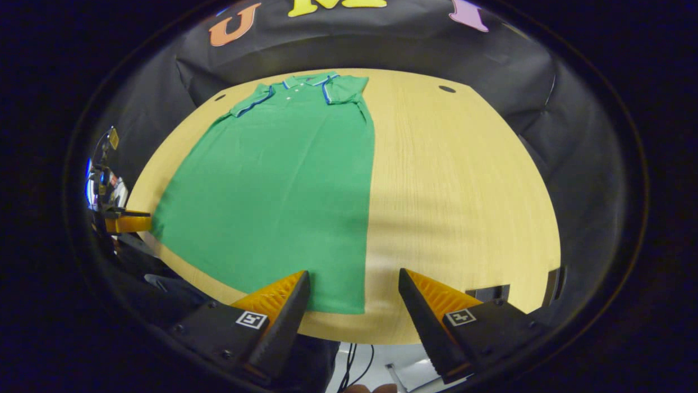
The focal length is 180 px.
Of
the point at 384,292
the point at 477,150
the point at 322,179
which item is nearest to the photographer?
the point at 384,292

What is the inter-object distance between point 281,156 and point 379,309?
0.25m

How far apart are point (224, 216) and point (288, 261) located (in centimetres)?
11.5

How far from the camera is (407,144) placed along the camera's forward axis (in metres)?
0.25

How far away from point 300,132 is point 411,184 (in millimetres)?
197

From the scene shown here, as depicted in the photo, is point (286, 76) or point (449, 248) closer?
point (449, 248)

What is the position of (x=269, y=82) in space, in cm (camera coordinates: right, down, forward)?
(-29.1, -47.5, 48.2)

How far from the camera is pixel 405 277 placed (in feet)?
0.41

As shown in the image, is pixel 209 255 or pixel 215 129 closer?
pixel 209 255

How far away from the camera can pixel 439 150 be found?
23.9 centimetres

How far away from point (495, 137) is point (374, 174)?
0.30m

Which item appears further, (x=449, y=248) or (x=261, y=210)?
(x=261, y=210)

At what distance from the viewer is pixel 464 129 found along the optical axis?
0.27 metres

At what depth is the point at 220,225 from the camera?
18.5cm

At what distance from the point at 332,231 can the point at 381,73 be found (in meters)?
0.59

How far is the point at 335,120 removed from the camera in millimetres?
284

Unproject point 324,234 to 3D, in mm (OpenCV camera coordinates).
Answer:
(-25, 43, 178)

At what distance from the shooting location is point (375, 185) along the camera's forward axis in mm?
208

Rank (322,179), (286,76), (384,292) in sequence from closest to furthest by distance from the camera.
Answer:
(384,292) < (322,179) < (286,76)

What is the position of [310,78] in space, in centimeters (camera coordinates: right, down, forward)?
(-12.0, -40.5, 42.6)

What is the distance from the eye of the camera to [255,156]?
24.7 cm

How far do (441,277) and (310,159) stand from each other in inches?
8.87

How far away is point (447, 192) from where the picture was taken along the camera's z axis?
7.81 inches
